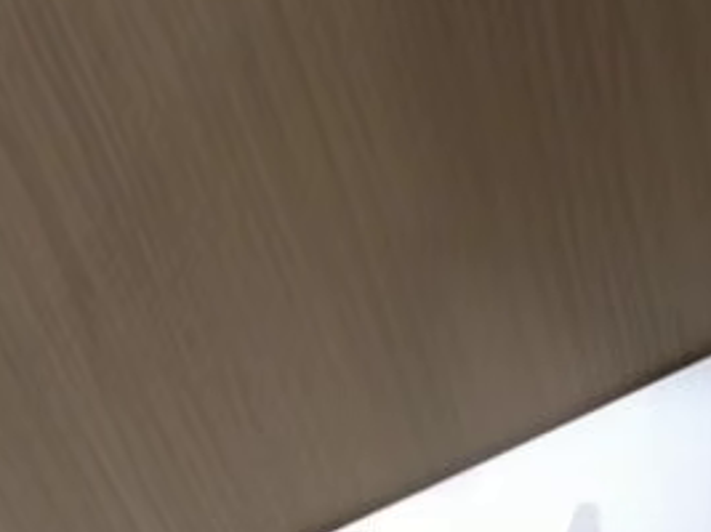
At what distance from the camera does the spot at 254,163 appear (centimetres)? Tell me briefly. 35.6 cm from the camera.
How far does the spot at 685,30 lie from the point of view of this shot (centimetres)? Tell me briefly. About 38.8 cm.
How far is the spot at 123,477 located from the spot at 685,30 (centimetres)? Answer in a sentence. That's roughly 26.0 cm.
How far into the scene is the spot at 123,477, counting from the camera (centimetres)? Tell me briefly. 37.5 cm or so.
